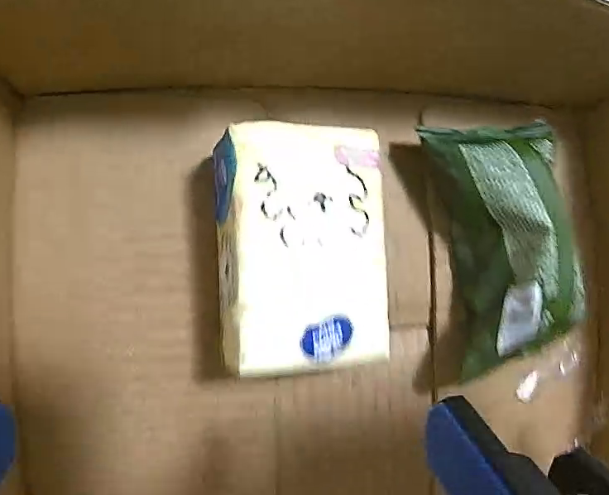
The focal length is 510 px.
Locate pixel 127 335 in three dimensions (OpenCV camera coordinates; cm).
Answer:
(-8.9, 4.5, 24.4)

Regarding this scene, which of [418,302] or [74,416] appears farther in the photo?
[418,302]

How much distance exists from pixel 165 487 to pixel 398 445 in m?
0.134

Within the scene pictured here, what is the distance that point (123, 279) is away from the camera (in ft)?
0.807

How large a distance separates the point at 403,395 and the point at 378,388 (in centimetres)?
1.7

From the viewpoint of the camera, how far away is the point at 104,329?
0.242m

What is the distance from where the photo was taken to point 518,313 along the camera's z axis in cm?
26.9

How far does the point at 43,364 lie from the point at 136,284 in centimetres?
6.6

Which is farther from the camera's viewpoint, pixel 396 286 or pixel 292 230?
pixel 396 286

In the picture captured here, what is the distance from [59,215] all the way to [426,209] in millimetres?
204

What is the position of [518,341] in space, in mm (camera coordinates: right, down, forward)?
(125, 53, 271)

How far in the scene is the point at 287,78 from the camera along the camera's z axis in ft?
0.869

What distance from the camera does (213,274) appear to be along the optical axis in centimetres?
25.7

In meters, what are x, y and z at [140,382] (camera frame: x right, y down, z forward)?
(-0.083, 0.070, 0.244)

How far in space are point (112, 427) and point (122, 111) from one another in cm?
16.9

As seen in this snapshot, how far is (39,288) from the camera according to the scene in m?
0.235

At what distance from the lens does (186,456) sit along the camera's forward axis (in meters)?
0.247

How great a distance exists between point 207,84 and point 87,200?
0.090 m

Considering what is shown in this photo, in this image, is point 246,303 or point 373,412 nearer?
point 246,303

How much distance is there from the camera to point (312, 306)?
0.234 m

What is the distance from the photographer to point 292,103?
0.277 m
